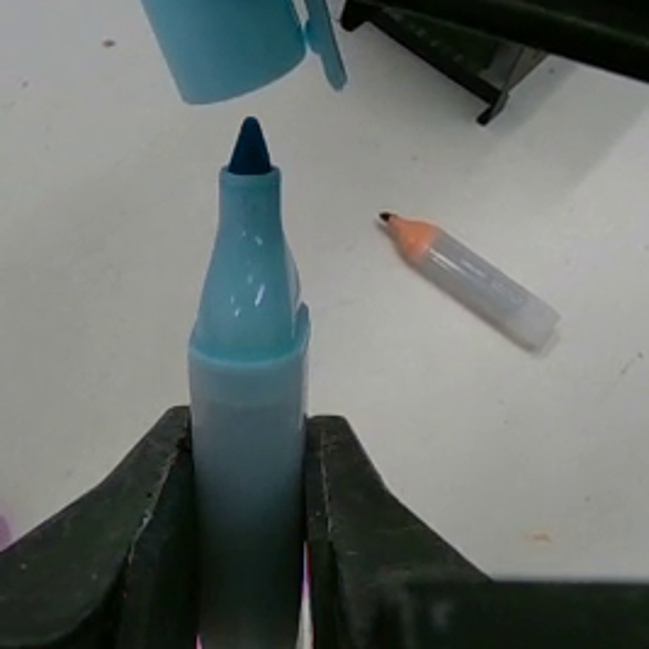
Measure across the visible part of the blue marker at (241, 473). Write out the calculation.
Actual size ≈ 1.3 cm
Edges: (198, 473), (300, 473)
Size in pixels = 300 − 198 = 102 px
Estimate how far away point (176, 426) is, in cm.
13.5
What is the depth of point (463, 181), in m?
0.523
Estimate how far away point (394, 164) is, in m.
0.520
